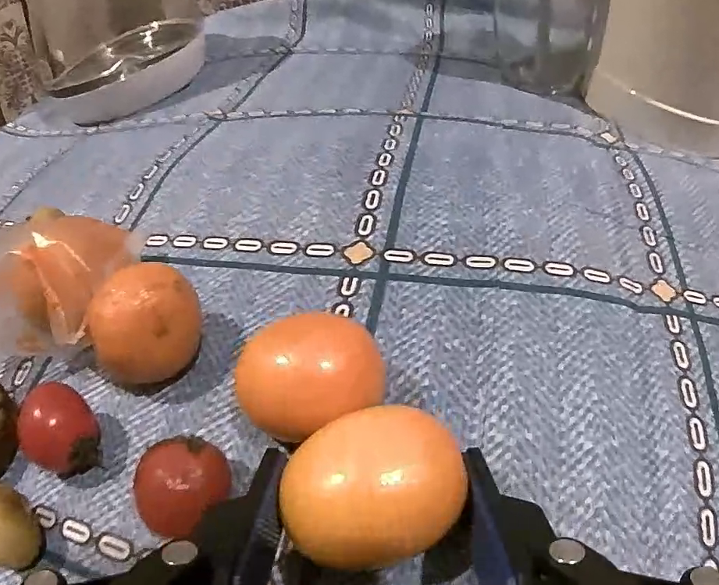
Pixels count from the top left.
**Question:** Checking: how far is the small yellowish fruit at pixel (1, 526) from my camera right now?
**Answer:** I'd estimate 98 mm.

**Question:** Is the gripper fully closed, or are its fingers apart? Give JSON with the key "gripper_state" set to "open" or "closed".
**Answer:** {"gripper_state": "open"}

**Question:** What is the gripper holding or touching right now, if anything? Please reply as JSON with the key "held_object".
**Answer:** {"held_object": "smooth oval orange fruit"}

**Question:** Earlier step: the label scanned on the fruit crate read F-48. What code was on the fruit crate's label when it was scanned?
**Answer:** F-48

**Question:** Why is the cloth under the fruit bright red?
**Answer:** The cloth isn't red; it is blue with a chain-like pattern of lines.

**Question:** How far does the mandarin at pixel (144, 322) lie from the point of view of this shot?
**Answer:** I'd estimate 138 mm.

